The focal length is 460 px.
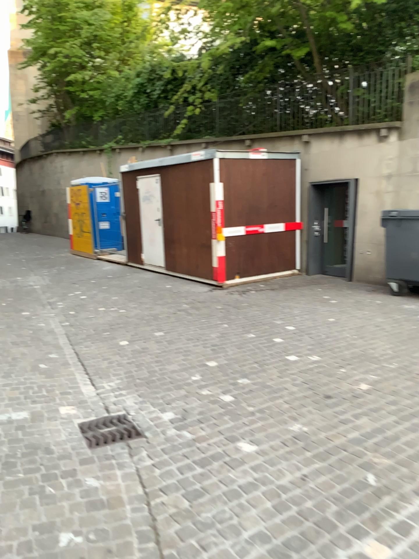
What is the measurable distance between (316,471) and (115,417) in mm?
1578

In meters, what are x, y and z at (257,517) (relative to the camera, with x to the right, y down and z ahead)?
(0.23, 1.18, 2.29)

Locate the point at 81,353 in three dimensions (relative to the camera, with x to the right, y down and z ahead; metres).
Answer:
(-1.37, 0.80, 4.91)

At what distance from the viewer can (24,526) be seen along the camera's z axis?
2219 millimetres

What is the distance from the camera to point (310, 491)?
8.09 feet

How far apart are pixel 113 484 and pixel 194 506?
0.50m

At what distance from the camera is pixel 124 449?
2990mm

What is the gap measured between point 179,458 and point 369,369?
2149 millimetres

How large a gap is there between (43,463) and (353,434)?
1.96 m

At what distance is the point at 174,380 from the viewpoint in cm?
420

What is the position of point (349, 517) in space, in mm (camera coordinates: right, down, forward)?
(673, 1161, 2248)

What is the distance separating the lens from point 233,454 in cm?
288

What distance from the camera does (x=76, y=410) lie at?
142 inches

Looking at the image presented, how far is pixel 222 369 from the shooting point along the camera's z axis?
4402 millimetres

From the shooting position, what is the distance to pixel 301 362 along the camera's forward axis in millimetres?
4484

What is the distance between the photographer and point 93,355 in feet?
15.9
